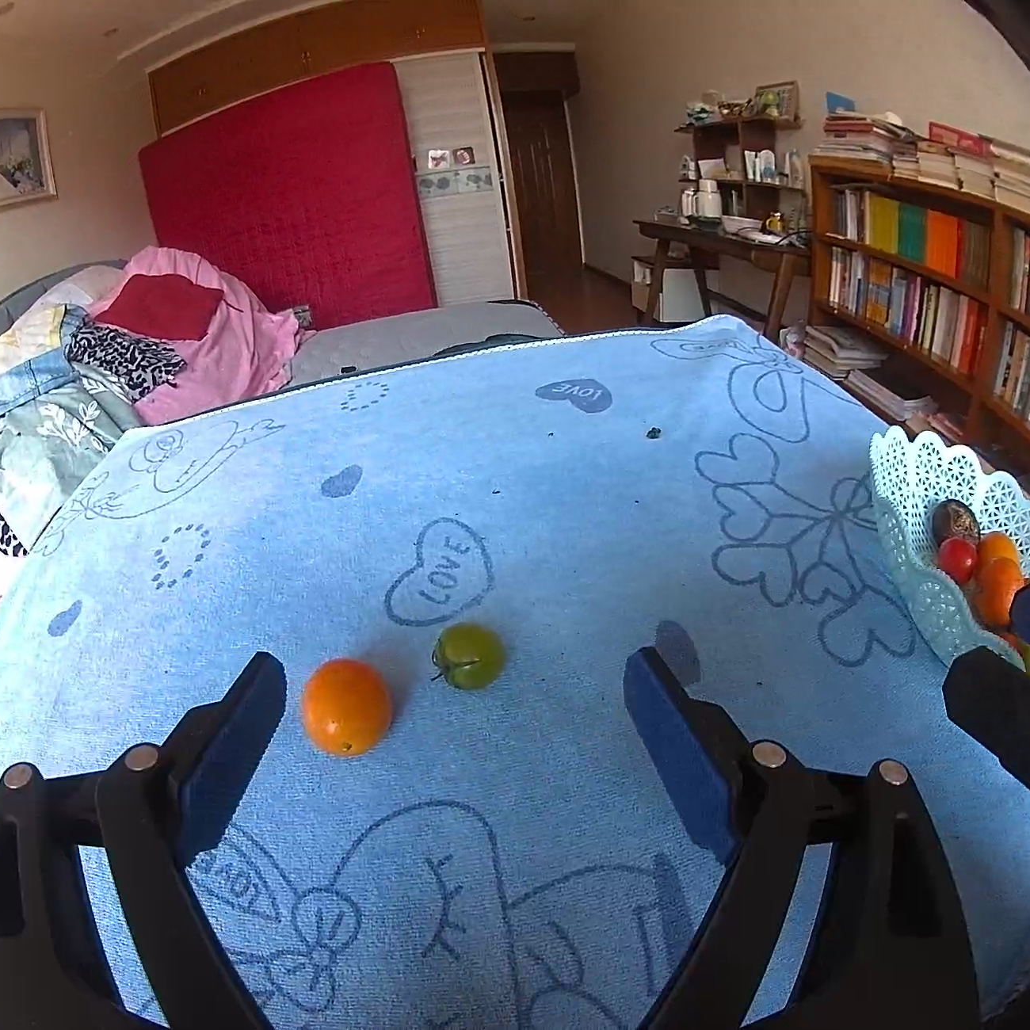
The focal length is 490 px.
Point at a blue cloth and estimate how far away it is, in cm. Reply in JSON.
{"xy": [501, 867], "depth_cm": 14.1}
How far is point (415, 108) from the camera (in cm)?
229.2
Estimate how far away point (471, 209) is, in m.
2.787
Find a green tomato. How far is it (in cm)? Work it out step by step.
Position in the image: (470, 656)
Edges: (437, 640), (500, 672)
Apparent size = sqrt((500 - 437)**2 + (672 - 640)**2) = 71 px
Actual size ~ 2.9 cm
Depth = focal length * actual size / apparent size = 490 * 2.9 / 71 = 20.0 cm
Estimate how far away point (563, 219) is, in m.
4.538
